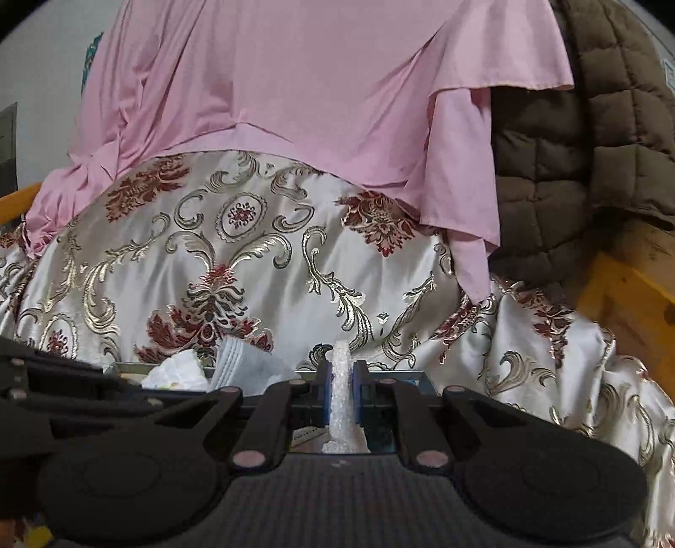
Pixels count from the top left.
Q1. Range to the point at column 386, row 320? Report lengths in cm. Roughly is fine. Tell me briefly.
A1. About 35 cm.

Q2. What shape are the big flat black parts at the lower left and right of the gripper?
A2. Rounded, like discs

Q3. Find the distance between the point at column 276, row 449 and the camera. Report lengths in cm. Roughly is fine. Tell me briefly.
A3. I'd estimate 6 cm.

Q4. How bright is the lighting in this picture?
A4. Fairly dim indoor light

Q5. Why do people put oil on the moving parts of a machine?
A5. Oil reduces friction, so the parts move smoothly and wear out more slowly.

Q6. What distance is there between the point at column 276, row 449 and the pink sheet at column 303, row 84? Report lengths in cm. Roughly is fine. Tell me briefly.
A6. I get 76 cm.

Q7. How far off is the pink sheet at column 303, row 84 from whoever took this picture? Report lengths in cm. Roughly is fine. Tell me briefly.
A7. Roughly 60 cm from the viewpoint.

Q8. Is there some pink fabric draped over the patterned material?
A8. Yes, a pink cloth hangs over the top of it.

